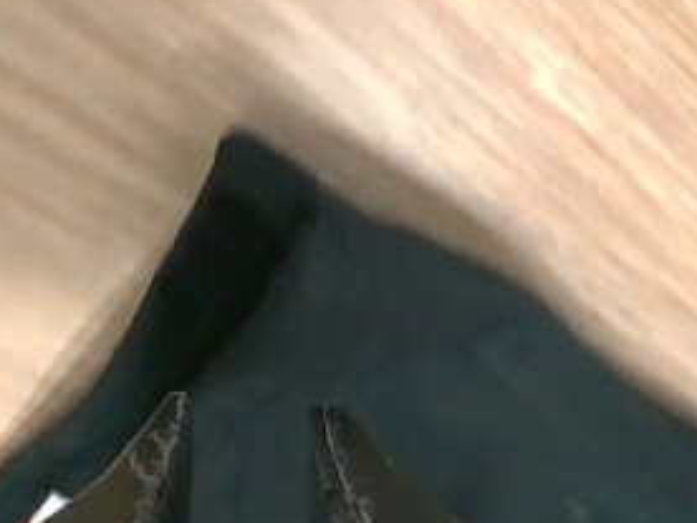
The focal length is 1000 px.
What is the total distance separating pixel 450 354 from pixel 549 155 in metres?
0.042

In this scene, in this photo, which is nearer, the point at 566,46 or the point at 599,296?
the point at 566,46

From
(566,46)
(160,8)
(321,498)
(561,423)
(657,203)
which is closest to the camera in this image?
(321,498)

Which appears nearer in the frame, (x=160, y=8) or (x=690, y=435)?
(x=160, y=8)

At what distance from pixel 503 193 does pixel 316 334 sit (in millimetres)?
41

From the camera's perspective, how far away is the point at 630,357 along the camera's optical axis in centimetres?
20.4

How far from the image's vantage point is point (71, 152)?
0.148m

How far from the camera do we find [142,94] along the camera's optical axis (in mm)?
147

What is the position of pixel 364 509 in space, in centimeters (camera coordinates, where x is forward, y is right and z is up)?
(10.1, 0.2, -2.5)

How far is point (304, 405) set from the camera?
0.184 metres

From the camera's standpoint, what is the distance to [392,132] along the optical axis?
0.162 meters

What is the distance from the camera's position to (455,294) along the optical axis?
0.180 meters

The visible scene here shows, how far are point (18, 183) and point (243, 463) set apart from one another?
7.0cm

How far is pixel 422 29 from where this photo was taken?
15.3 centimetres

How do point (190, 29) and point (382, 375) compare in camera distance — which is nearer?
point (190, 29)

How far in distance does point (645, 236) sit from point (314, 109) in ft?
0.231

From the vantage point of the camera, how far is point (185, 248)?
0.161 metres

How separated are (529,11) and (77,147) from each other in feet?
0.238

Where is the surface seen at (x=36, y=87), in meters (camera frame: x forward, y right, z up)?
(0.141, -0.045, 0.025)

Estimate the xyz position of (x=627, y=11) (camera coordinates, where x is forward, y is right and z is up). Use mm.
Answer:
(161, 44, 39)

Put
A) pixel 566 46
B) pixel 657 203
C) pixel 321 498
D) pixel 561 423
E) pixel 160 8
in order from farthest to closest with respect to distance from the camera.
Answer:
pixel 561 423 → pixel 657 203 → pixel 566 46 → pixel 160 8 → pixel 321 498

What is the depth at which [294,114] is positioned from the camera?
155 millimetres

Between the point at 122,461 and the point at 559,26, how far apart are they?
0.095 metres
